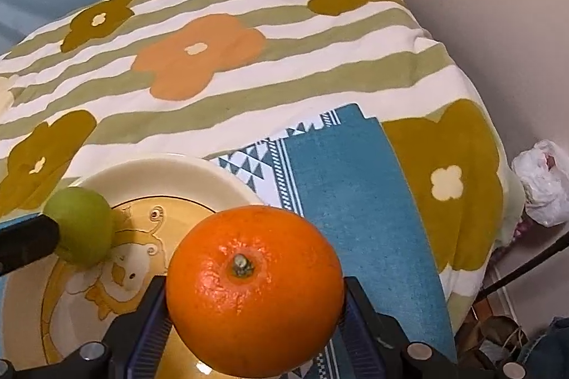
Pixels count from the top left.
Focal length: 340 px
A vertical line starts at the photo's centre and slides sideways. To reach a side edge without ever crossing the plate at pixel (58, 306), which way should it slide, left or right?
Right.
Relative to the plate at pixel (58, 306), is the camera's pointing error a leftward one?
No.
